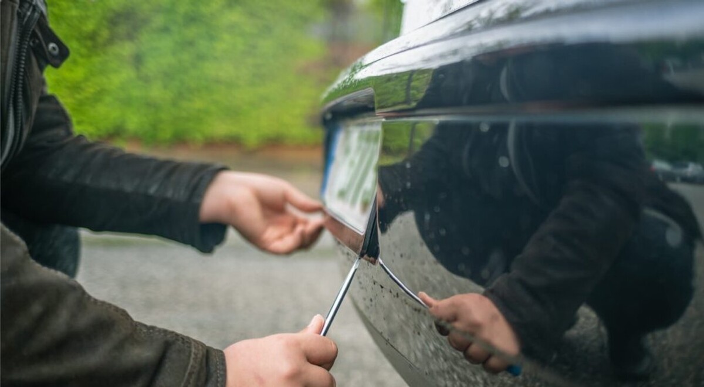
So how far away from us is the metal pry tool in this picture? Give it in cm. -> 91.0
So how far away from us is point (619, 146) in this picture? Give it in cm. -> 64.7
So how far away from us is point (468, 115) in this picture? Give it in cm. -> 71.3
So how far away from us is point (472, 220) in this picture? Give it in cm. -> 72.7
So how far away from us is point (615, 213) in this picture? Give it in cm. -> 66.2
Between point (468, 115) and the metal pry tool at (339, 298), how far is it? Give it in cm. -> 27.6
